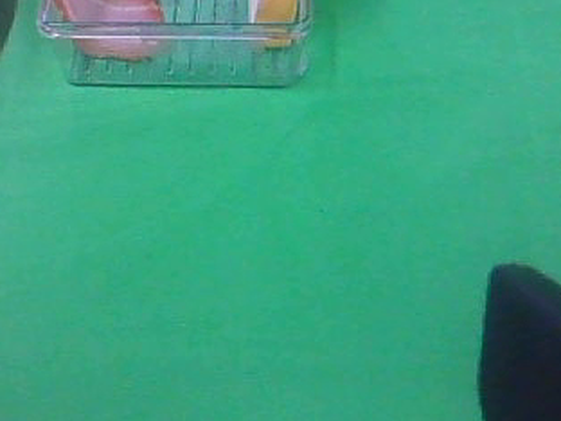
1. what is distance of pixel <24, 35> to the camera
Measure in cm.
Approximately 47 centimetres.
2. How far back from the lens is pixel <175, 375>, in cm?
The depth is 37 centimetres.
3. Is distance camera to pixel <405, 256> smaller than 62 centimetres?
Yep.
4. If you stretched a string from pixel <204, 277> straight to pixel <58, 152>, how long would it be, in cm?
10 centimetres or so.
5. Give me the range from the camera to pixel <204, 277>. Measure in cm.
It's roughly 40 centimetres from the lens.
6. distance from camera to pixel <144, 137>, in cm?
I'd say 44 centimetres.
